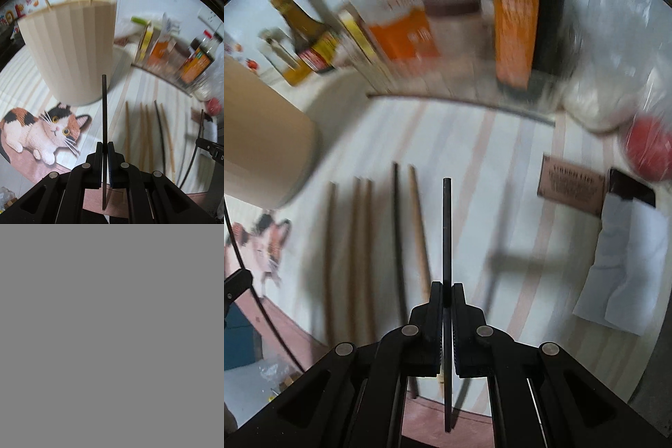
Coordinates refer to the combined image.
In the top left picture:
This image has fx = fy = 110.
Input: How far is the cream ribbed utensil holder at column 70, row 57 from me, looking through this camera (centimeters)? Round it.
Output: about 11 centimetres
Input: State how much farther from the camera the spot at column 53, row 130 is than the spot at column 66, row 29. Measure in centimeters. Round it.
Output: about 12 centimetres
Input: How far does the spot at column 68, row 128 sit from the cream ribbed utensil holder at column 70, row 57 (centimeters)? Round it.
Output: about 14 centimetres
Input: Kindly provide the distance between the spot at column 45, row 111 and the spot at column 144, row 170. Measure in centimeters. Round it.
Output: about 26 centimetres
Input: How far does the camera sit from the spot at column 68, row 128 (centimeters)? Round it.
Output: about 20 centimetres
Input: Depth ordering question: the spot at column 144, row 170 in front of the spot at column 180, row 87 relative to the camera? Answer yes or no.
Output: yes
Input: the depth at the spot at column 45, row 111 (centimeters)? Round it.
Output: about 21 centimetres
Input: depth from camera for the spot at column 101, row 122
Measure in centimeters. Round it.
Output: about 22 centimetres
